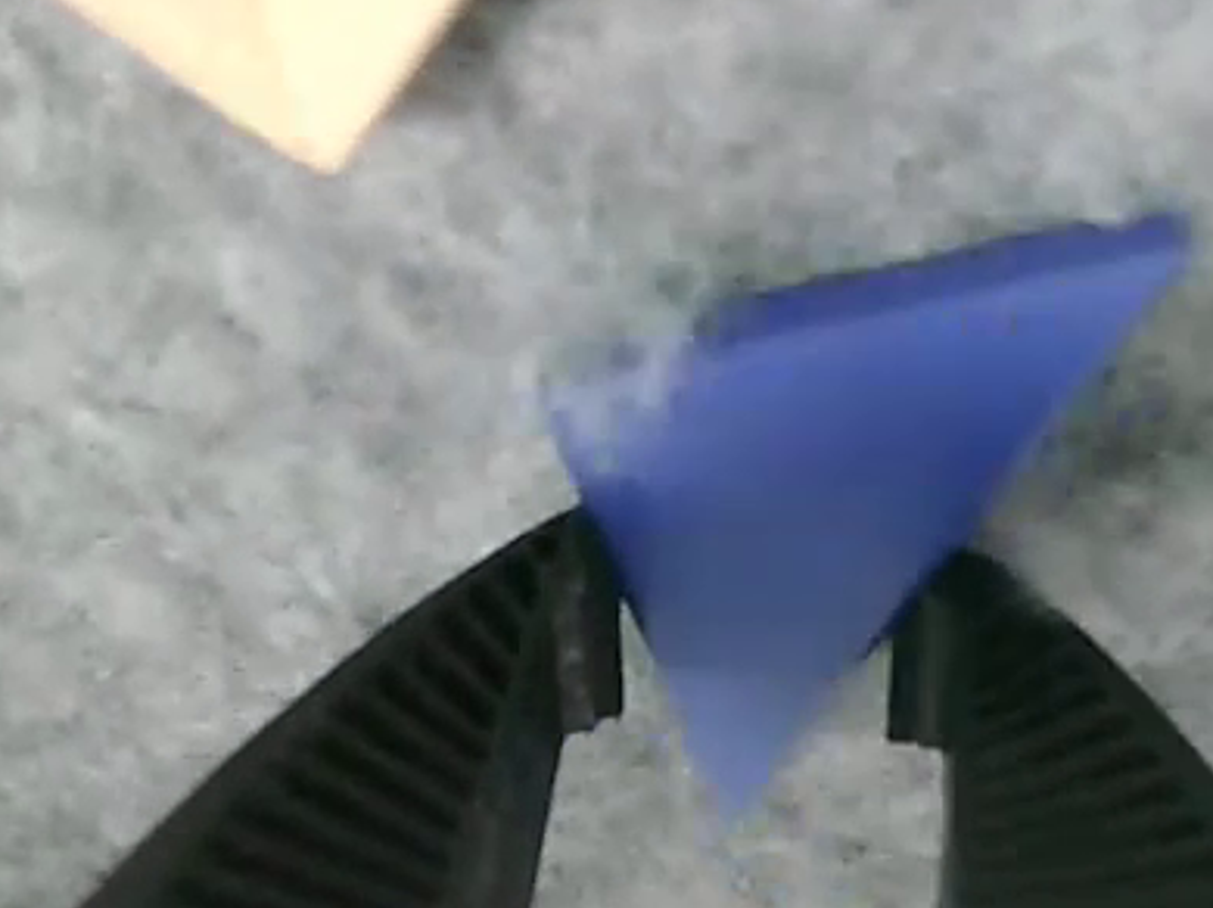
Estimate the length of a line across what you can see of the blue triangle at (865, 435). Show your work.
True size ≈ 2.7 cm
Edge pixels: (716, 309), (977, 530)
Size in the image = sqrt((977 - 716)^2 + (530 - 309)^2) = 342 px
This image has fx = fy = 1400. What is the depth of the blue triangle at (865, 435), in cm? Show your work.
Distance from the camera = focal length * true size / size in the image = 1400 * 2.7 / 342 = 11.1 cm
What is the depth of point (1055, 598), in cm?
11.5
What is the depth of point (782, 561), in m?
0.12
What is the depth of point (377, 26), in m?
0.09
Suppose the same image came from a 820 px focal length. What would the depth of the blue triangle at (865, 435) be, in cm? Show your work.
Distance from the camera = focal length * true size / size in the image = 820 * 2.7 / 342 = 6.5 cm
